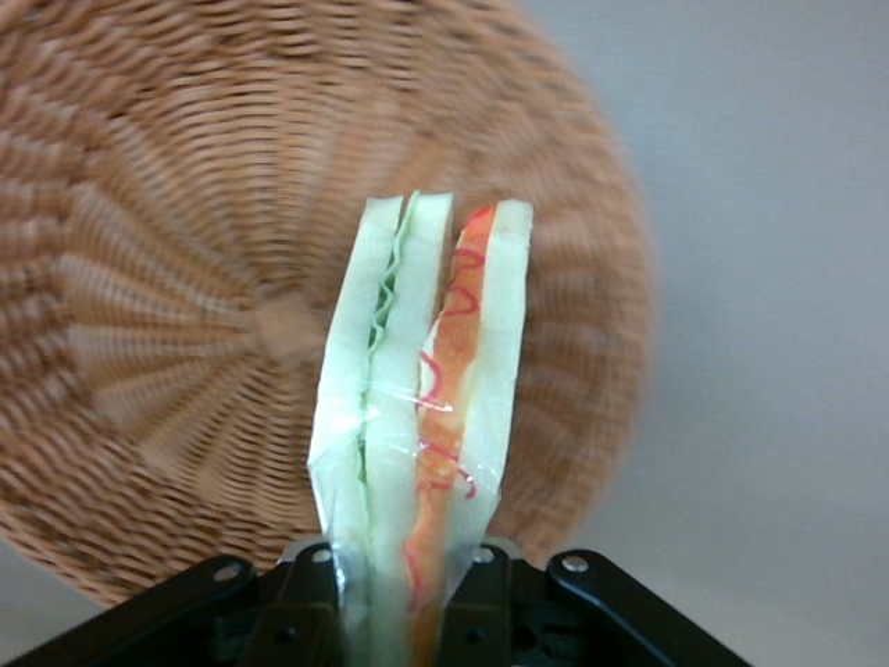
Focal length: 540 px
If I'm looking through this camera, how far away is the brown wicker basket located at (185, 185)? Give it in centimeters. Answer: approx. 23.3 cm
